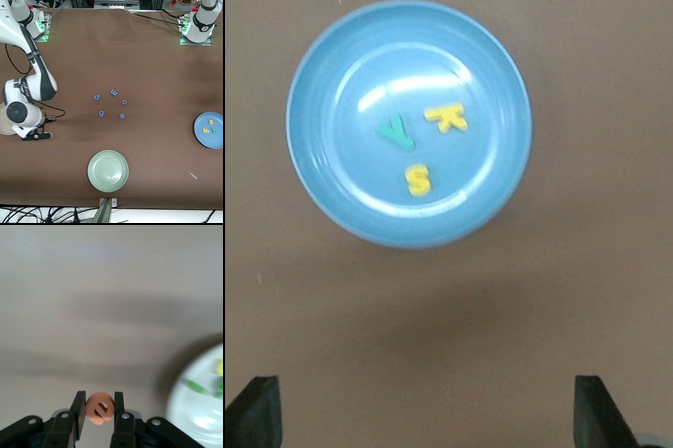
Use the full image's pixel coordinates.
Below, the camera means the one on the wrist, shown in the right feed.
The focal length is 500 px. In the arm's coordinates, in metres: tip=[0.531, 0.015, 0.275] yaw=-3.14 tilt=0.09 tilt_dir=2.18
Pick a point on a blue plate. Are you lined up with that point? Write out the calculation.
Blue plate: pixel (483, 193)
Where the gripper would land: (433, 223)
Offset right in the image ~ 0.043 m
Offset up in the image ~ 0.024 m
Image right, in the arm's axes = (cos(yaw), sin(yaw)) = (cos(-3.14), sin(-3.14)) = (-1.000, -0.002)
Image up, in the arm's axes = (-sin(yaw), cos(yaw)) = (0.002, -1.000)
Move = offset right * image right + offset up * image up = 0.043 * (-1.000, -0.002) + 0.024 * (0.002, -1.000) = (-0.043, -0.024) m
Target = tip + move = (0.531, 0.015) + (-0.043, -0.024) = (0.488, -0.009) m
Length of the move = sqrt((-0.043)**2 + (-0.024)**2) = 0.049 m
Lined up (within 0.02 m)? 0.049 >= 0.02, so no
